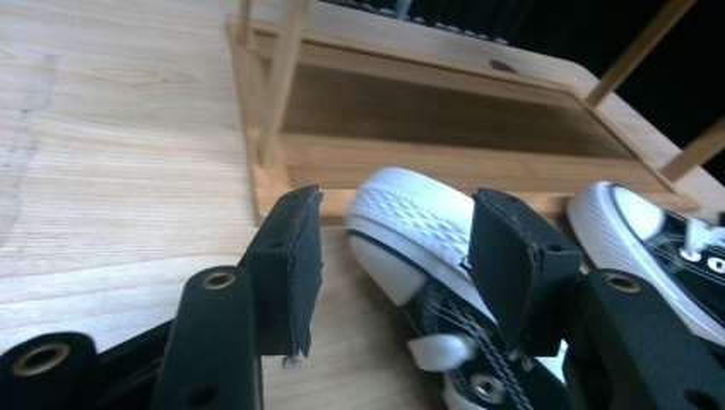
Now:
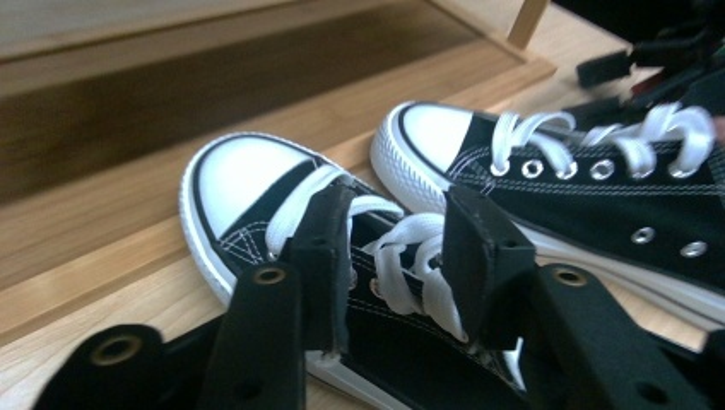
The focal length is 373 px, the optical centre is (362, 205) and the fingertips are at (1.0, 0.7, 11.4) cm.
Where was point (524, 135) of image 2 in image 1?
[712, 239]
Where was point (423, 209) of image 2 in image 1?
[611, 262]
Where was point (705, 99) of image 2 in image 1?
out of view
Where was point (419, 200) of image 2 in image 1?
[610, 254]
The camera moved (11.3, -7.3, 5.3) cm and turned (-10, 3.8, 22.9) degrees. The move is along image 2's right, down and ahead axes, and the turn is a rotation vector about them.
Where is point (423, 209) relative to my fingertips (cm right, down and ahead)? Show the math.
In image 1: (611, 262)
Lens distortion: small
With the camera's turn undone = (611, 262) rotated by (10, -3.8, -22.9) degrees = (570, 104)
Disparity in x = 570 - 423 = 147 px
Pixels from centre = 570 - 362 = 208 px
Depth = (focal length * move right - pixels from centre * move ahead) / disparity = (373 * 11.3 - 208 * 5.3) / 147 = (4214.9 - 1102.4) / 147 = 3112.5 / 147 = 21.2 cm
Right of the camera = (x - centre x) * depth / focal length = (423 - 362) * 21.2 / 373 = 3.5 cm
Down from the camera = (y - centre y) * depth / focal length = (209 - 205) * 21.2 / 373 = 0.2 cm
From the fingertips = (right, down, depth) - fingertips = (3.5, 0.2, 21.2) - (1.0, 0.7, 11.4) = (2.5, -0.5, 9.8) cm
If I closed now, would that point be between the fingertips? no
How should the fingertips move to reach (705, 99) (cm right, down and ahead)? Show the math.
In image 1: out of view, so can't triangulate
Estimated depth: about 23.8 cm
Right of the camera: about 22.1 cm
Down from the camera: about -6.8 cm
From the fingertips = (right, down, depth) - fingertips = (22.1, -6.8, 23.8) - (1.0, 0.7, 11.4) = (21.1, -7.5, 12.4) cm
If I closed now, would that point be between the fingertips? no
